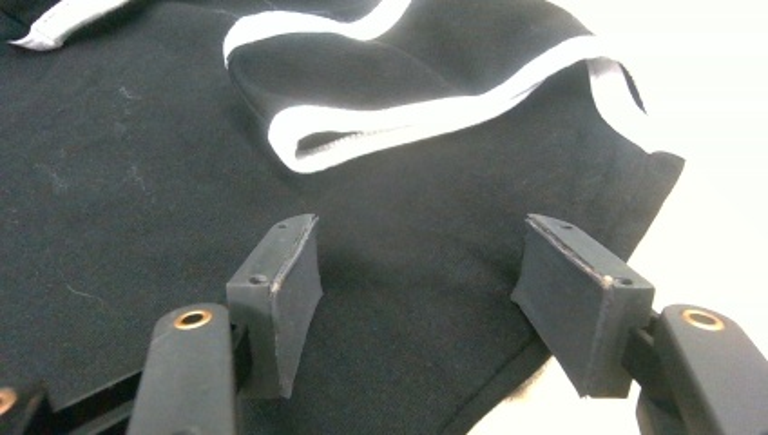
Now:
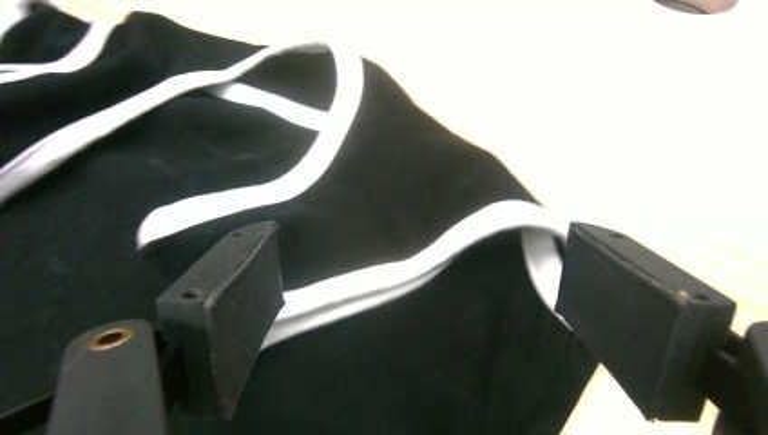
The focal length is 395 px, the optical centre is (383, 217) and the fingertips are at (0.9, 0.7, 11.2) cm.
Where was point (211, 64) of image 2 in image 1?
out of view
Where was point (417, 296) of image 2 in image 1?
[495, 124]
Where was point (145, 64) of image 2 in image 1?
out of view
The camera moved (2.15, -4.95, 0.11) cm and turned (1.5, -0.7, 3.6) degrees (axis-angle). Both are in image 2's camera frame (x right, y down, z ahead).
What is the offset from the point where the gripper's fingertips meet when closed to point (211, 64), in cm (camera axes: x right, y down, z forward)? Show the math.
In image 1: out of view, so can't triangulate
Depth ~ 19.8 cm
Right of the camera = (x - centre x) * depth / focal length = (211 - 383) * 19.8 / 395 = -8.6 cm
Down from the camera = (y - centre y) * depth / focal length = (64 - 217) * 19.8 / 395 = -7.7 cm
From the fingertips = (right, down, depth) - fingertips = (-8.6, -7.7, 19.8) - (0.9, 0.7, 11.2) = (-9.5, -8.4, 8.6) cm
Between the fingers? no
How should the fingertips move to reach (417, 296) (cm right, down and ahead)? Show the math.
In image 1: (495, 124)
Lens distortion: small
Corrected for the turn = (495, 124) rotated by (-1.5, 0.7, -3.6) degrees = (494, 128)
Shift in y = 128 - 296 = -168 px
Pixels from centre = 128 - 217 = -89 px
Depth = (focal length * move down - pixels from centre * move ahead) / shift = (395 * (-4.95) - (-89) * 0.11) / (-168) = (-1955.25 - (-9.79)) / (-168) = -1945.46 / (-168) = 11.6 cm
Right of the camera = (x - centre x) * depth / focal length = (417 - 383) * 11.6 / 395 = 1.0 cm
Down from the camera = (y - centre y) * depth / focal length = (296 - 217) * 11.6 / 395 = 2.3 cm
From the fingertips = (right, down, depth) - fingertips = (1.0, 2.3, 11.6) - (0.9, 0.7, 11.2) = (0.1, 1.6, 0.4) cm
Between the fingers? maybe
